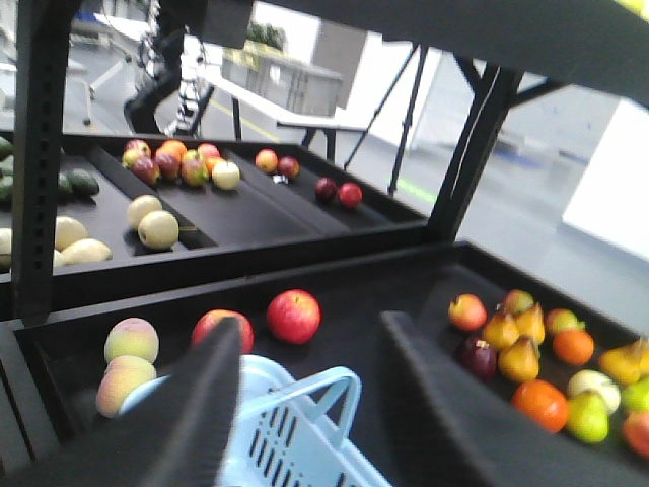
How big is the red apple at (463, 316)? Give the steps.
Actual size ≈ 7.7 cm
Edges: (455, 325), (480, 300)
Apparent size = sqrt((480 - 455)^2 + (325 - 300)^2) = 35 px
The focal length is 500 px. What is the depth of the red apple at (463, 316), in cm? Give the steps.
Depth = focal length * actual size / apparent size = 500 * 7.7 / 35 = 110.0 cm
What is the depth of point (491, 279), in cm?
134.3
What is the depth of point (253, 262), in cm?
106.7
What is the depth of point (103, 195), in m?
1.283
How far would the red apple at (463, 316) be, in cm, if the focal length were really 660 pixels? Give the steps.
Depth = focal length * actual size / apparent size = 660 * 7.7 / 35 = 145.2 cm
